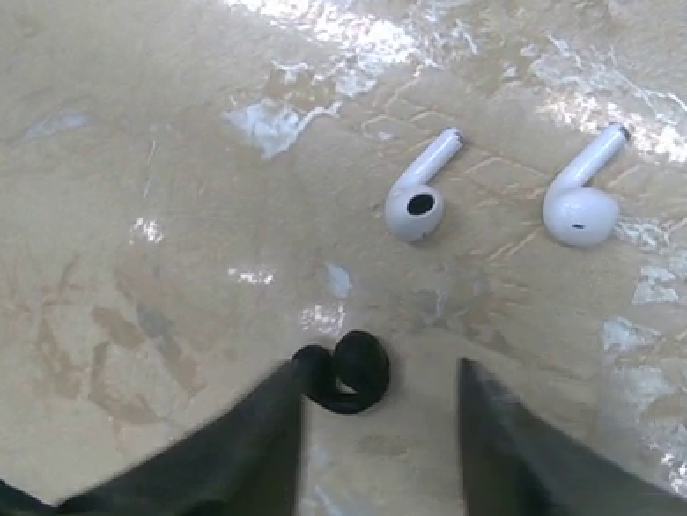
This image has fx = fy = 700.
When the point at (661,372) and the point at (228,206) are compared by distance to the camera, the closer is the point at (661,372).
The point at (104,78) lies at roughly 21.4 centimeters from the camera.
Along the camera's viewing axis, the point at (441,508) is 19.0 centimeters out.
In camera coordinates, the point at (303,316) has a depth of 19.9 centimeters.
